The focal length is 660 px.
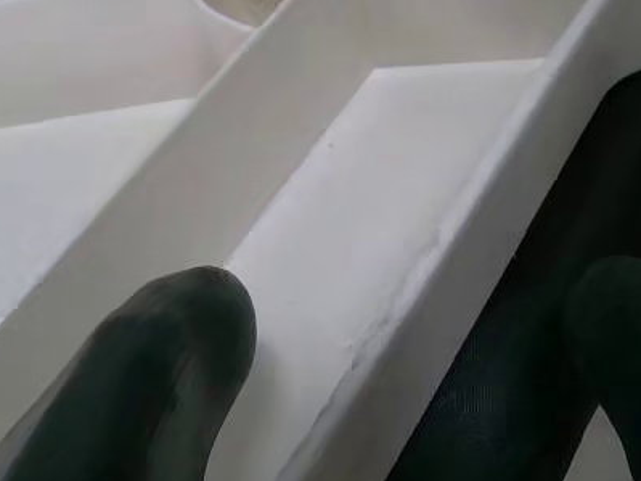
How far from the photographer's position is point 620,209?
0.124 metres

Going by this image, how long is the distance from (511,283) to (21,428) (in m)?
0.079

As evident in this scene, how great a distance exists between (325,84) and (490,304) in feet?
0.224

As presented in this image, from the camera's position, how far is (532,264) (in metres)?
0.115

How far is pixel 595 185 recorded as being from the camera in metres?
0.126

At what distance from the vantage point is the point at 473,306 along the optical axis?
0.105 meters

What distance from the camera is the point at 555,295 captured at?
11.2 cm

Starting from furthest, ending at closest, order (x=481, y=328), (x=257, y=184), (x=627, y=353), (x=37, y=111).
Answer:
(x=37, y=111) > (x=257, y=184) > (x=481, y=328) > (x=627, y=353)

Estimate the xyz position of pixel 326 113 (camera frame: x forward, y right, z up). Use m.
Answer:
(0.154, 0.002, 0.030)

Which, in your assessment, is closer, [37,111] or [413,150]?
[413,150]

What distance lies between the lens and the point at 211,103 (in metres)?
0.133

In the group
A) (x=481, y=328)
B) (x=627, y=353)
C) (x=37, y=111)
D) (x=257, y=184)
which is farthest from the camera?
(x=37, y=111)

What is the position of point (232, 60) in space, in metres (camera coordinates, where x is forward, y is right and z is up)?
(0.138, -0.018, 0.037)

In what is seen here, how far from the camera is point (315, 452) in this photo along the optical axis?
0.264ft

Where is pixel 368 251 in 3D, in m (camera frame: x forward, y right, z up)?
(0.133, 0.010, -0.002)

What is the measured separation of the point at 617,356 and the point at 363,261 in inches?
2.41

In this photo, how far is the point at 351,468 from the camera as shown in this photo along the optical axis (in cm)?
8.7

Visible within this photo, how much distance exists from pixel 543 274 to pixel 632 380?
4.1 centimetres

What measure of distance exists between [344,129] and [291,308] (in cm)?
4.9

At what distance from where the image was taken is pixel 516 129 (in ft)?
0.348

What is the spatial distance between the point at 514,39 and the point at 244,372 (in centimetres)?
9.9

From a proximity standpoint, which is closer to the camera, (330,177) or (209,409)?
(209,409)

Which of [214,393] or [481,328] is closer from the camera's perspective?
[214,393]
